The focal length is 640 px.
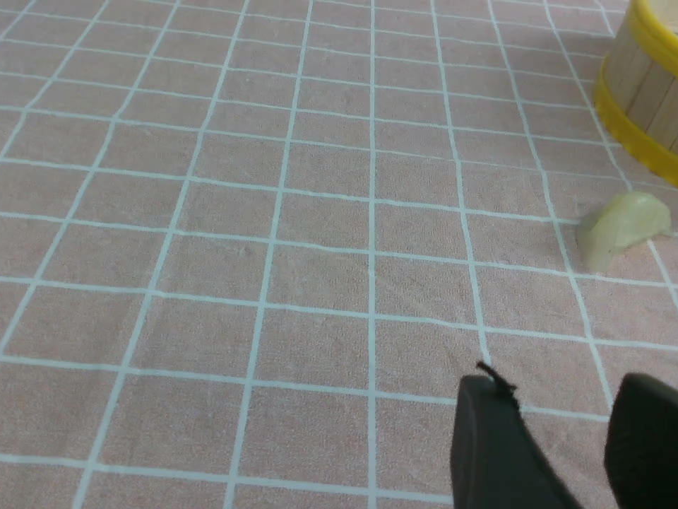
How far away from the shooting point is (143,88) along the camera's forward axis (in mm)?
406

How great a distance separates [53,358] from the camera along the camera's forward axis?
249mm

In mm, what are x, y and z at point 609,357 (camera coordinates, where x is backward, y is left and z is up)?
(-287, -119, -45)

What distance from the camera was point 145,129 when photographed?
372mm

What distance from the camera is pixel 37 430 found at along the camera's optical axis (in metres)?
0.226

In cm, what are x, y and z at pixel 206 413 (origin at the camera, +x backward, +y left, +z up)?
(-23.9, 5.0, -6.0)

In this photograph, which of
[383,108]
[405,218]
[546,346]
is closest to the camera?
[546,346]

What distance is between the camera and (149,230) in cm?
31.0

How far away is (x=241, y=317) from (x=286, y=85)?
210 millimetres

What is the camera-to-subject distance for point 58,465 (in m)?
0.217

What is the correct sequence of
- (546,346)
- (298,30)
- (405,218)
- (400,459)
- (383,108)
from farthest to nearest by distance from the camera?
1. (298,30)
2. (383,108)
3. (405,218)
4. (546,346)
5. (400,459)

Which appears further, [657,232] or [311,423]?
[657,232]

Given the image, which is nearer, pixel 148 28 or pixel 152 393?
pixel 152 393

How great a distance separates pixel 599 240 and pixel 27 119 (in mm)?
325

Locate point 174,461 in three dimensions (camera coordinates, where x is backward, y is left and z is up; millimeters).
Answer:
(-224, 58, -73)

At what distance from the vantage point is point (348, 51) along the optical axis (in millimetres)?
483

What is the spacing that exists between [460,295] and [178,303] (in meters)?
0.130

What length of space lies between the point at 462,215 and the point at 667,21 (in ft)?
0.910

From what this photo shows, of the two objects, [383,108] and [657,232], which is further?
[383,108]

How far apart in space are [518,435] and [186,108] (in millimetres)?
344

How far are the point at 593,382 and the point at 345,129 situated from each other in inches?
8.16

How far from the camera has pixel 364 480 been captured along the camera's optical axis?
0.229m

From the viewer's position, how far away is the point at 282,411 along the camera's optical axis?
244mm
